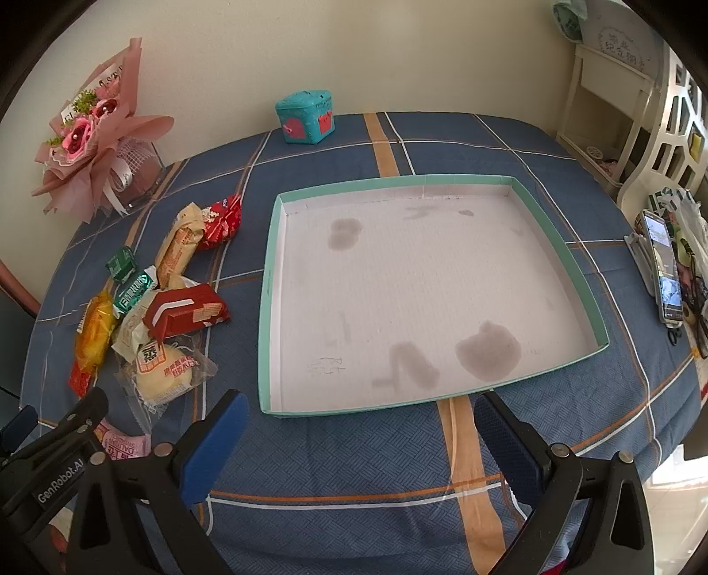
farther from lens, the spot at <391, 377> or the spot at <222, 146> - The spot at <222, 146>
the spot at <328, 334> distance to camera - 21.8 cm
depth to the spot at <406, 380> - 19.5 cm
